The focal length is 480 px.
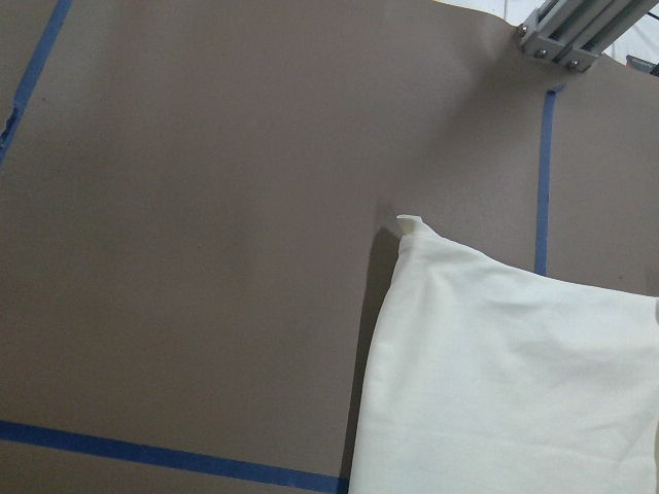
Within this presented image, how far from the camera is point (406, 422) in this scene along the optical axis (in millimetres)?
315

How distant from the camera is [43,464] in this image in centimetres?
27.2

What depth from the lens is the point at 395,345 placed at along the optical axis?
33.0 centimetres

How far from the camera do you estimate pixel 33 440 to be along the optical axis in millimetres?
274

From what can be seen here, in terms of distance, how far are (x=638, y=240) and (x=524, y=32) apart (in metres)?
0.207

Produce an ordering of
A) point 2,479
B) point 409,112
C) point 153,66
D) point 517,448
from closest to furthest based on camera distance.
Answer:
point 2,479 < point 517,448 < point 153,66 < point 409,112

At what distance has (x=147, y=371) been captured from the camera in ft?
0.973

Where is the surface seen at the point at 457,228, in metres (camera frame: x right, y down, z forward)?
(0.099, -0.016, 0.372)

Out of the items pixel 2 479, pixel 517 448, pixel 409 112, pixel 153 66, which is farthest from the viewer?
pixel 409 112

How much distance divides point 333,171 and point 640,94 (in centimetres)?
31.7

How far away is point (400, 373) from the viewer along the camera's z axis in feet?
1.065

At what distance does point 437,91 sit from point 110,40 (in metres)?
0.257

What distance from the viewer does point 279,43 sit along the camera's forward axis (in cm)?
38.2

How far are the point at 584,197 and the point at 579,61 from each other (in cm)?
12.6

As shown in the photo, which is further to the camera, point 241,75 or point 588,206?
point 588,206

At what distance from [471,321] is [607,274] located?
132 millimetres

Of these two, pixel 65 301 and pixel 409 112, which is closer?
pixel 65 301

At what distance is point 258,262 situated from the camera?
1.082 ft

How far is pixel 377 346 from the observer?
32.7 cm

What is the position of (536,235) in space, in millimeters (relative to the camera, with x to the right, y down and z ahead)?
(166, -12, 385)

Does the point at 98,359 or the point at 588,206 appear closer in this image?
the point at 98,359

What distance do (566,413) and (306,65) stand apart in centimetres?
32.7

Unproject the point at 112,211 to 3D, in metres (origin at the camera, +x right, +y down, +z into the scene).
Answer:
(-0.145, -0.026, 0.320)
